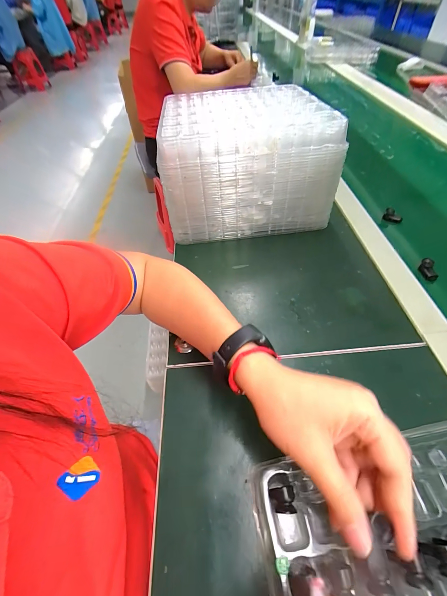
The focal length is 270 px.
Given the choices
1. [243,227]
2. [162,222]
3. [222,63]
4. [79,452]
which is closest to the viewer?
[79,452]

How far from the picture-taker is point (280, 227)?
1.457 feet

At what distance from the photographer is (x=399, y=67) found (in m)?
1.15

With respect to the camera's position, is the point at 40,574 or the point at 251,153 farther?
the point at 251,153

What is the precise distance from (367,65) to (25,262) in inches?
68.46

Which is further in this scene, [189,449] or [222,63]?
[222,63]

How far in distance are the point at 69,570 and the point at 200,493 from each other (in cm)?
9.9

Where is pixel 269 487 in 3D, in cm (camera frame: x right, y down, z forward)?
(3.6, 14.8, 20.8)

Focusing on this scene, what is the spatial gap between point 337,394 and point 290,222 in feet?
1.06

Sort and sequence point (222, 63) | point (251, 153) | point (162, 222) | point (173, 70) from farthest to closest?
point (162, 222) → point (222, 63) → point (173, 70) → point (251, 153)

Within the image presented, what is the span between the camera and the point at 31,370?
0.17m

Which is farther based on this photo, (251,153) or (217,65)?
(217,65)

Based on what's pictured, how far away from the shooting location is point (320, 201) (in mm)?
417

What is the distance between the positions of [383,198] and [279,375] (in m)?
0.50

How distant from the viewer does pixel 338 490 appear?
165mm

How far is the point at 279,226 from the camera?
1.451 ft

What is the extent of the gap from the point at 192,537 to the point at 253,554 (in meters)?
0.05

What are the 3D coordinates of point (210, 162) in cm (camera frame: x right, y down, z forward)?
(-1.7, -18.0, 35.4)

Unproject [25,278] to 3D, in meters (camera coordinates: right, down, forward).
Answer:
(-0.145, -0.015, 0.195)

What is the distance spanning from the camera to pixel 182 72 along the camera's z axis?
2.957 feet

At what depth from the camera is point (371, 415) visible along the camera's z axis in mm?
170

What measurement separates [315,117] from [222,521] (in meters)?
0.47

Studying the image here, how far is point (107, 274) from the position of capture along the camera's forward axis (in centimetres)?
25.7
